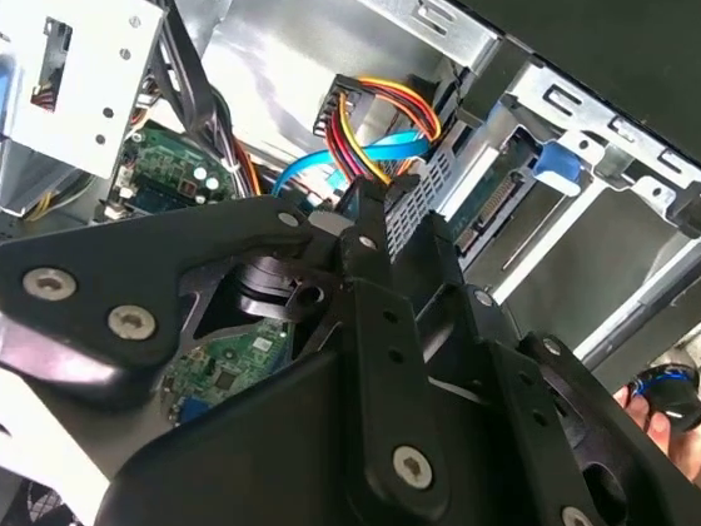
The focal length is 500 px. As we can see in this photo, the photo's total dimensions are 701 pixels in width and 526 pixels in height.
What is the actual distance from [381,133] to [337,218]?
0.195 metres

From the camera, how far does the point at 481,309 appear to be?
11.9cm

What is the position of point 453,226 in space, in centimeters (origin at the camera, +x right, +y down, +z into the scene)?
(4.2, -1.5, 20.2)

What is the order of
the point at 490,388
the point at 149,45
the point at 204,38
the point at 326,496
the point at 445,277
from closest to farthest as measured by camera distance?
the point at 326,496 → the point at 490,388 → the point at 445,277 → the point at 149,45 → the point at 204,38

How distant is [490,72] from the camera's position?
0.465ft

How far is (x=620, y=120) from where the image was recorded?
5.86 inches

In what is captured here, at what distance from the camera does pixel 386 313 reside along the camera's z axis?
93mm

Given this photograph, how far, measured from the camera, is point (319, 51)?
0.298m

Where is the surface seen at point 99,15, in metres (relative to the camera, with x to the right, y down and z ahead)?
(-0.072, -0.071, 0.141)

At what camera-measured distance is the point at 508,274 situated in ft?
0.658

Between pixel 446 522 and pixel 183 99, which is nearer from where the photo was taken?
pixel 446 522

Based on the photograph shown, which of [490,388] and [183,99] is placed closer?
[490,388]

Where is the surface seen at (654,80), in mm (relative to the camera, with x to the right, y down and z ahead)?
(87, -52, 138)

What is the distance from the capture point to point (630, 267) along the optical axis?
217mm

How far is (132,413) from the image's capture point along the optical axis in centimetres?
6.7

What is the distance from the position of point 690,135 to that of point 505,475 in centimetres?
12.9

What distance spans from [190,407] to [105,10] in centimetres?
36.7

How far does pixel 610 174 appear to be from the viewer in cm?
17.8

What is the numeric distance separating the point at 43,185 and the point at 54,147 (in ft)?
0.156

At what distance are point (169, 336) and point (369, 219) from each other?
0.073 metres

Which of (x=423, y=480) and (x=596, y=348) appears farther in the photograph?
(x=596, y=348)

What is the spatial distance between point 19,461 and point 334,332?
52 millimetres

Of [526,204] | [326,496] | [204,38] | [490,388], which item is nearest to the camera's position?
[326,496]
